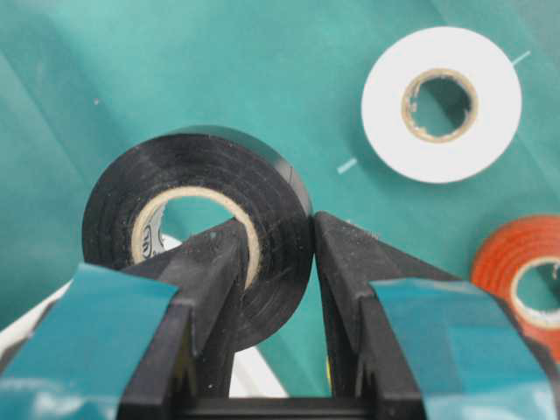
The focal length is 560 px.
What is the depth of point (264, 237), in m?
0.15
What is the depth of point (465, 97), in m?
0.29
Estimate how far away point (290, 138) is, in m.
0.33
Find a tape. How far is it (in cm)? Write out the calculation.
Pixel: (458, 54)
Opposite edges: (361, 105), (521, 105)
Apparent span = 521 - 361 = 160 px
True span ≈ 7.7 cm
Distance = focal length · true span / apparent span = 560 · 7.7 / 160 = 26.9 cm
